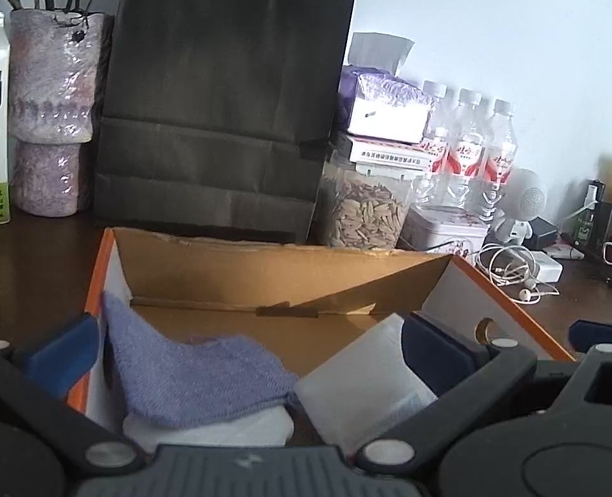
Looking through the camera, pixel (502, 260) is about 641 mm away.
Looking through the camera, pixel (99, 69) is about 459 mm away.
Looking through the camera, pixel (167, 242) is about 373 mm away.
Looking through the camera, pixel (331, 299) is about 443 mm away.
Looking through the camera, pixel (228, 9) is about 456 mm away.
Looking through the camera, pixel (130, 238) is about 363 mm away.
